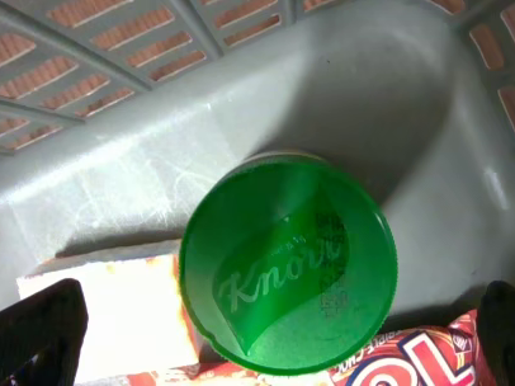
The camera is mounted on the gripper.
(1) Given the gripper's current pointing direction, how far ahead of the fingertips is the red snack packet? Round it. Reply in plain English.
Solution: That'd be 6cm.
(2) To aim at the red snack packet, where should the TCP go, across and up or down? Round it. Reply in plain English.
Solution: I'd say 7cm right and 9cm down.
(3) Is the green cap less than 4.6cm away from the gripper tips or not?
Solution: yes
